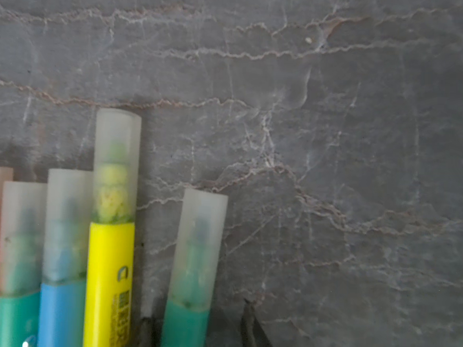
<question>Planning a pinch grasp on the cap at (119, 125): how wide is it?</question>
<answer>1.4 cm</answer>
